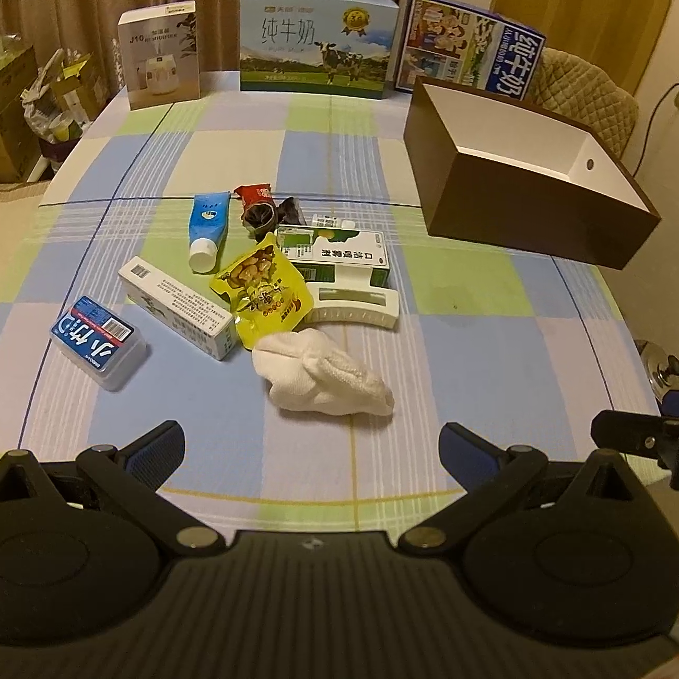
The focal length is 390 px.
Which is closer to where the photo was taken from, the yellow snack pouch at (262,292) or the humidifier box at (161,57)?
yellow snack pouch
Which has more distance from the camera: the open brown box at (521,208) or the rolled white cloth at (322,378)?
open brown box
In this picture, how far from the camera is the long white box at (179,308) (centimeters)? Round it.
31
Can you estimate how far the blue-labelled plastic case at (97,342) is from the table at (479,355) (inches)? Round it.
14
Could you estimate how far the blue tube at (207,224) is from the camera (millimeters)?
406
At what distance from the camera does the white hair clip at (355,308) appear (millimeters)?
343
